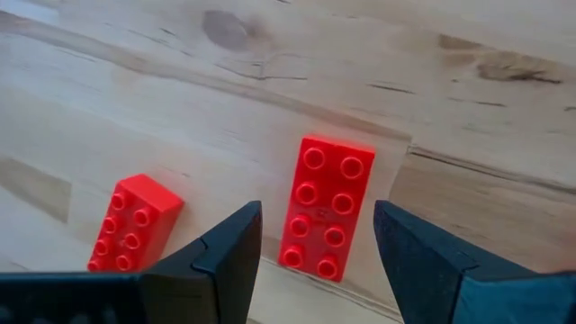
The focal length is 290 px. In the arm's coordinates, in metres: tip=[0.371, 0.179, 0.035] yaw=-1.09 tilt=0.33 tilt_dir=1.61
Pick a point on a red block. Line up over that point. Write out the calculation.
Red block: at (326, 207)
Where the gripper would land: (330, 196)
Error right in the image ≈ -0.002 m
Error up in the image ≈ -0.006 m
Image right, in the arm's axes = (cos(yaw), sin(yaw)) = (cos(-1.09), sin(-1.09)) = (0.462, -0.887)
Image up, in the arm's axes = (-sin(yaw), cos(yaw)) = (0.887, 0.462)
Move = error right * image right + error up * image up = -0.002 * (0.462, -0.887) + (-0.006) * (0.887, 0.462) = (-0.006, -0.001) m
Target = tip + move = (0.371, 0.179) + (-0.006, -0.001) = (0.365, 0.178) m
Length of the move = sqrt((-0.006)^2 + (-0.001)^2) = 0.006 m
Lined up before moving (within 0.02 m)? 0.006 < 0.02, so yes
